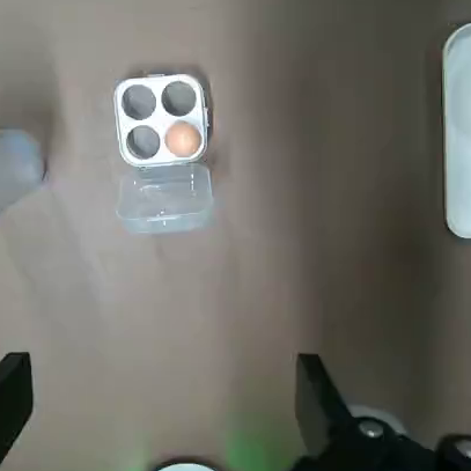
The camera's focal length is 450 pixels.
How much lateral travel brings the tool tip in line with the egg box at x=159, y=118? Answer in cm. 3 cm to the left
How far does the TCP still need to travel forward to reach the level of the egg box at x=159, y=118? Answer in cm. Roughly 38 cm
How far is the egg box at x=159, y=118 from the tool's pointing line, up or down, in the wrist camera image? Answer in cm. 11 cm up
